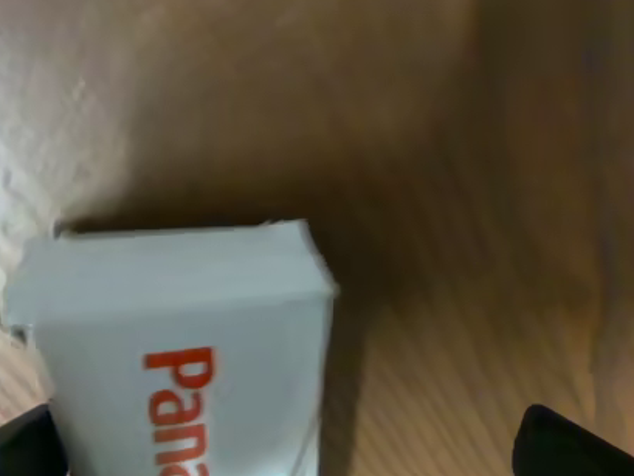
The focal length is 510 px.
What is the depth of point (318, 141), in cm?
9.3
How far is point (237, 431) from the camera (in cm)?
8.6
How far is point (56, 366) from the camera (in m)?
0.076
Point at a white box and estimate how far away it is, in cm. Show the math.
Position in the image: (175, 334)
Opposite edges: (47, 377), (323, 377)
Apparent size = 323 - 47 = 276 px
True size: about 4.5 cm
Depth = focal length * true size / apparent size = 510 * 4.5 / 276 = 8.3 cm
